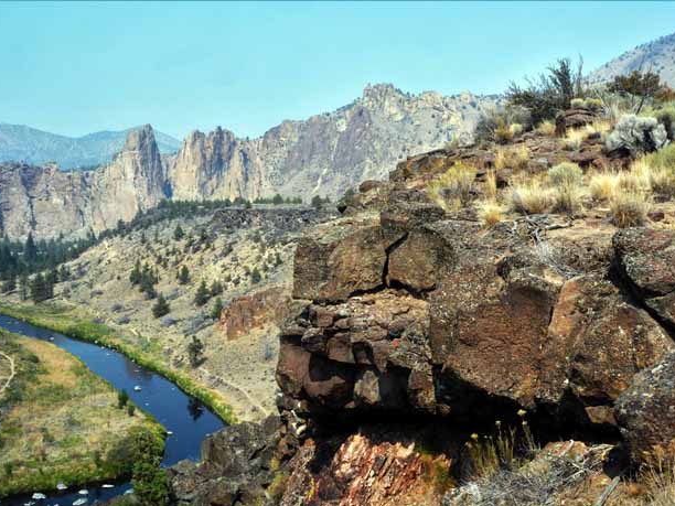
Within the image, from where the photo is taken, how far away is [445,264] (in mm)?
8743

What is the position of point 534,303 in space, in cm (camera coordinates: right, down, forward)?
(230, 59, 612)

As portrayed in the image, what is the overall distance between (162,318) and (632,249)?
79178 mm

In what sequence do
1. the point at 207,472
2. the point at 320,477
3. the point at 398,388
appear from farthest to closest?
the point at 207,472 > the point at 320,477 > the point at 398,388

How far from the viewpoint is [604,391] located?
17.2ft

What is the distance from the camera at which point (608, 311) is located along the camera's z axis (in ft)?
18.1

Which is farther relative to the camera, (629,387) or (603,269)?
(603,269)

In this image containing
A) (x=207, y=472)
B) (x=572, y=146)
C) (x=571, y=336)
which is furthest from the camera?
(x=207, y=472)

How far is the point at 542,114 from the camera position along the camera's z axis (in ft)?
66.7

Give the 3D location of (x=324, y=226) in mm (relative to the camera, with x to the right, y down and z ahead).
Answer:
(-257, -539, 10723)

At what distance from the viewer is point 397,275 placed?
365 inches

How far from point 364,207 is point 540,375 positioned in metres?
6.91

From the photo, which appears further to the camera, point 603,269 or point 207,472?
point 207,472

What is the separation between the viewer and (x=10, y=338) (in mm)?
67650

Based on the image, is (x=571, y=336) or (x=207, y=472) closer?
(x=571, y=336)

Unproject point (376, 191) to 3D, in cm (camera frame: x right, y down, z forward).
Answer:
(100, -157, 1339)

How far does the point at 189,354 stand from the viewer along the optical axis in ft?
195

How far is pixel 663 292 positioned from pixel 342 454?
20.0 ft

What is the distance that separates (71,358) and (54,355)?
272cm

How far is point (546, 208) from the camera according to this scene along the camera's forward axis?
9858mm

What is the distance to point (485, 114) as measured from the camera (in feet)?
77.5

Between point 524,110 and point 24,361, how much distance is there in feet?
194

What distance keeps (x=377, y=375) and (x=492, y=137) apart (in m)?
13.7
